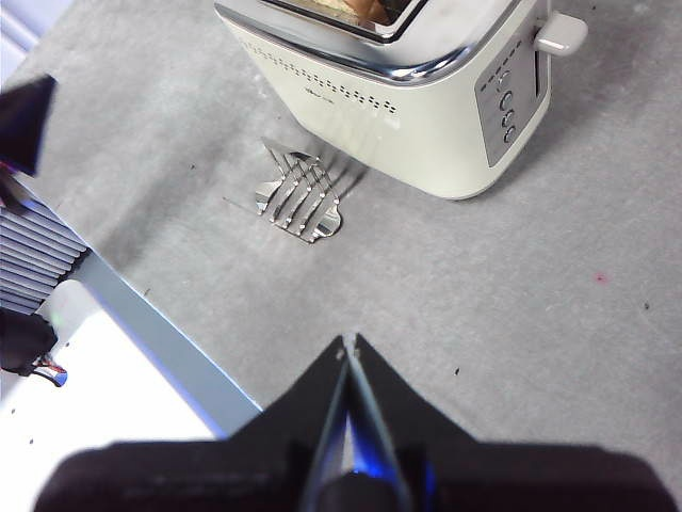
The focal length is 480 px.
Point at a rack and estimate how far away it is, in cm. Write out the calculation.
Pixel: (301, 192)
Edge pixels: (285, 230), (312, 156)
Size in pixels = sqrt((312 - 285)^2 + (230 - 156)^2) = 79 px
True size ≈ 8.5 cm
Depth = focal length * true size / size in pixels = 480 * 8.5 / 79 = 51.6 cm
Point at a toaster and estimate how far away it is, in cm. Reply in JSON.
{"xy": [426, 86], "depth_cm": 29.2}
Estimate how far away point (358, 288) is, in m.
0.45
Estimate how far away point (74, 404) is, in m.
0.52
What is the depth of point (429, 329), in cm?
41.1
